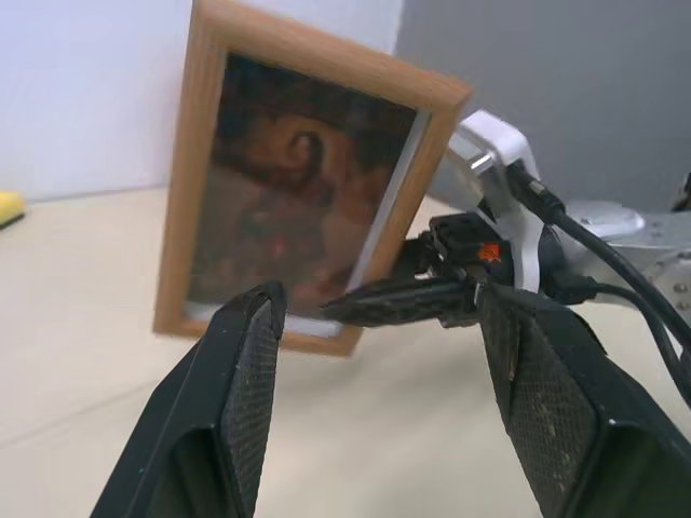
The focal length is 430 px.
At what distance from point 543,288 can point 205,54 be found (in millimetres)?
208

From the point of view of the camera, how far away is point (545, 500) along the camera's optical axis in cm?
7.0

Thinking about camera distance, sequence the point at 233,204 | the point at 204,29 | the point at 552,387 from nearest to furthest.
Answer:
the point at 552,387 < the point at 204,29 < the point at 233,204

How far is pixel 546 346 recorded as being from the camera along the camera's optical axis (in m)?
0.07

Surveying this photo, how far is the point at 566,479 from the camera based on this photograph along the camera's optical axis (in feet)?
0.21

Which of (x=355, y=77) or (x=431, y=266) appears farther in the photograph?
(x=431, y=266)

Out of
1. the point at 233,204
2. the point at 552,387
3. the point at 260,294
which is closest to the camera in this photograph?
the point at 552,387

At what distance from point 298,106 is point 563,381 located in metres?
0.16

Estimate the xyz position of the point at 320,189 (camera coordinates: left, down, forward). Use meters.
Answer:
(0.012, -0.036, 0.212)

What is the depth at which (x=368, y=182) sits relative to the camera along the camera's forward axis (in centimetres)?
21.2

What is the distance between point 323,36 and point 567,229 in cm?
13.3

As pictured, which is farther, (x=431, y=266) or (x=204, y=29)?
(x=431, y=266)

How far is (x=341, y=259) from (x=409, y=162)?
0.203ft

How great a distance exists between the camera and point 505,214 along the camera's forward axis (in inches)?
8.76

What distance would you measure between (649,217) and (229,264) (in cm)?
24.7

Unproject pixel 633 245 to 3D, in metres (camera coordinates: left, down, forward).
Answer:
(-0.158, -0.009, 0.231)

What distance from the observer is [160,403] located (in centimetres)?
6.4

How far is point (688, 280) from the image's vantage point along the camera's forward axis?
0.23 metres

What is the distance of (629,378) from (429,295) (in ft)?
0.52

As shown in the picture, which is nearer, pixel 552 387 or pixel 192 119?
pixel 552 387

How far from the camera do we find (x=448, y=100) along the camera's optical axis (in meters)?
0.19

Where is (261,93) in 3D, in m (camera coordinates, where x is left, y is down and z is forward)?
(0.036, -0.072, 0.183)

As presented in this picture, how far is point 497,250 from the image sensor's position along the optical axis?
0.750 ft
